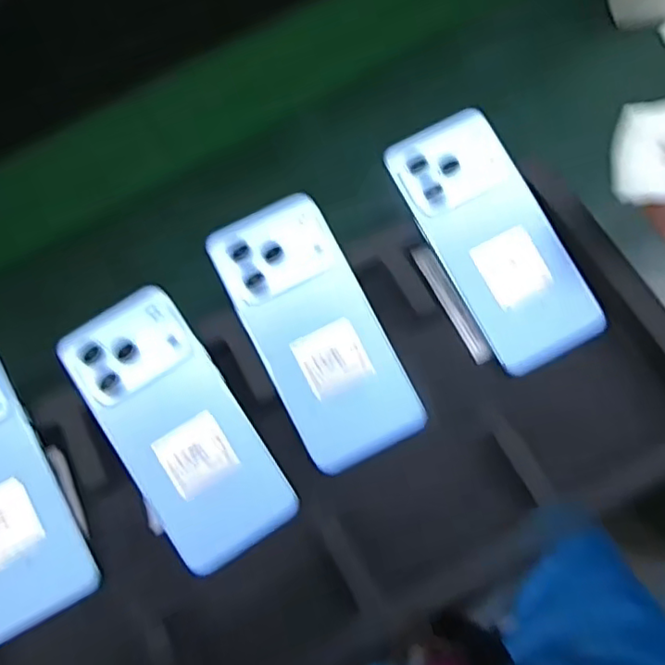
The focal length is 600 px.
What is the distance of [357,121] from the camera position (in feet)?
1.944

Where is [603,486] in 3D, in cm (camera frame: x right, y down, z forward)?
(15.3, 8.7, 34.1)

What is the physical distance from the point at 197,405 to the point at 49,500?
0.104 meters

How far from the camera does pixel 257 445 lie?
362 mm

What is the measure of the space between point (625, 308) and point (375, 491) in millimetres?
192

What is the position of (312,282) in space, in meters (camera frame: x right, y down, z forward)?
(-0.013, -0.032, 0.381)

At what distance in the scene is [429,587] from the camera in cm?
32.3

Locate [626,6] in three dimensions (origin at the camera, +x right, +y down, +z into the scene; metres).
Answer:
(0.246, -0.273, 0.508)

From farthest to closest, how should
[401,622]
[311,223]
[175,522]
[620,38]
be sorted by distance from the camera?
[620,38]
[311,223]
[175,522]
[401,622]

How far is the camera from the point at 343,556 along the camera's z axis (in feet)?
1.079

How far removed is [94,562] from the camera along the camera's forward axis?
0.349 metres

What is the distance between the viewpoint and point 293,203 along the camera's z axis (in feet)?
1.258

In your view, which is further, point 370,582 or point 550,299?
point 550,299

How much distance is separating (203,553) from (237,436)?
0.070 m

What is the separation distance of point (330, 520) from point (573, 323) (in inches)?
7.60

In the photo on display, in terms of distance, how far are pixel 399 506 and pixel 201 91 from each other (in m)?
0.441

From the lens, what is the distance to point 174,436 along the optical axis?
0.360 m

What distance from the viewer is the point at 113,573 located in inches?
13.74

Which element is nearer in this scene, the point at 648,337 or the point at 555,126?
the point at 648,337

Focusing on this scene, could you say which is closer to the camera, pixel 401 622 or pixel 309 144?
pixel 401 622

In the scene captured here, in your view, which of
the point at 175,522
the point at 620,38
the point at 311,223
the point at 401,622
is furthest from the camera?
the point at 620,38

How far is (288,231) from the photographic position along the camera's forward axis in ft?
1.250

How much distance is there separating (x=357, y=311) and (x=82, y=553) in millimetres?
219
